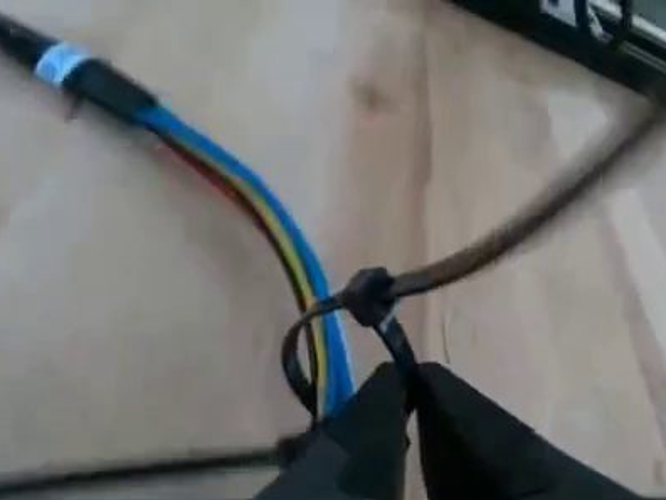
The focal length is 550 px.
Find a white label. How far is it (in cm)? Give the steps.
Pixel: (66, 56)
Opposite edges: (44, 78), (74, 47)
Span in the image = sqrt((74 - 44)^2 + (78 - 47)^2) = 43 px
Physical span: about 1.5 cm
Depth = focal length * physical span / span in the image = 550 * 1.5 / 43 = 19.2 cm
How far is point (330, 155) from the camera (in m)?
0.224
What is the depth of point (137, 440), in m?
0.126
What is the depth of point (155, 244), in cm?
16.2
